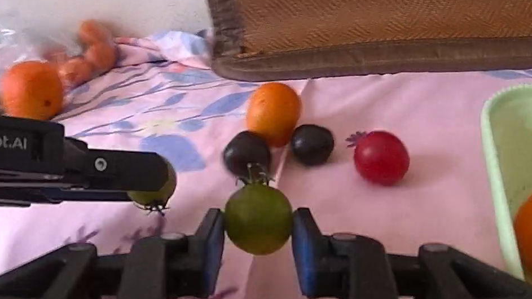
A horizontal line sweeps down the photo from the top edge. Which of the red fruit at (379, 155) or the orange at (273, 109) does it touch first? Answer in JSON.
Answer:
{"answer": "the orange"}
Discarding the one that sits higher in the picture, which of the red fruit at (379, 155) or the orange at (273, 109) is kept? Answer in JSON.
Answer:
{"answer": "the red fruit"}
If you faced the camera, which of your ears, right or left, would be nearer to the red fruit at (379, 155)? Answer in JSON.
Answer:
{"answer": "left"}
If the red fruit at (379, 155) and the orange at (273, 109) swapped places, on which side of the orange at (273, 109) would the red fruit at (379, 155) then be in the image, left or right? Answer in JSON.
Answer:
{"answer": "left"}
